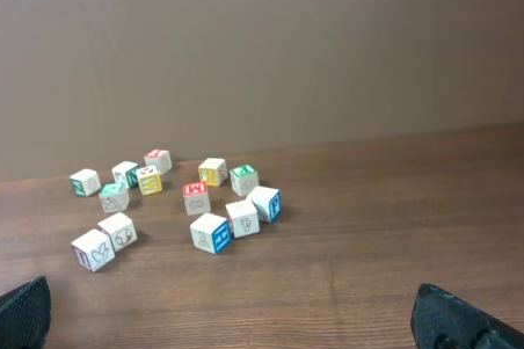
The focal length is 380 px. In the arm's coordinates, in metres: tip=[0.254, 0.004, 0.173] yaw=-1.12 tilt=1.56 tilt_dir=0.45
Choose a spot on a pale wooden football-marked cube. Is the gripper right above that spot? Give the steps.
Pale wooden football-marked cube: at (92, 245)
Going straight down, the gripper lands: below the image
Error right in the image: about -0.172 m
Error up in the image: about 0.258 m
Image right, in the arm's axes = (cos(yaw), sin(yaw)) = (cos(-1.12), sin(-1.12)) = (0.436, -0.900)
Image up, in the arm's axes = (-sin(yaw), cos(yaw)) = (0.900, 0.436)
Move = error right * image right + error up * image up = -0.172 * (0.436, -0.900) + 0.258 * (0.900, 0.436) = (0.157, 0.267) m
New position = tip + move = (0.254, 0.004) + (0.157, 0.267) = (0.411, 0.271) m
Distance to move = sqrt(0.157^2 + 0.267^2) = 0.310 m
Lined up (within 0.02 m)? 0.310 >= 0.02, so no
